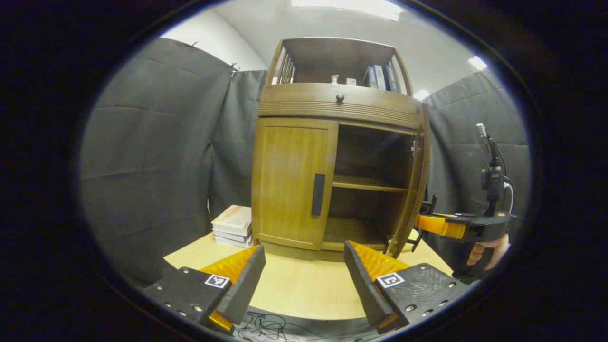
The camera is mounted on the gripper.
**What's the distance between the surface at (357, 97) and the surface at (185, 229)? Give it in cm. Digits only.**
125.4

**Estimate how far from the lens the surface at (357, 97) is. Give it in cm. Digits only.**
43.3

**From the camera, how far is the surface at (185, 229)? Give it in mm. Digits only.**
732

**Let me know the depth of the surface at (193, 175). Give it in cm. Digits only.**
81.6

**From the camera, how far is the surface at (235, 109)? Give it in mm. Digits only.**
1018

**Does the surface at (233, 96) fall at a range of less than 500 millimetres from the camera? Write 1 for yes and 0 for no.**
0

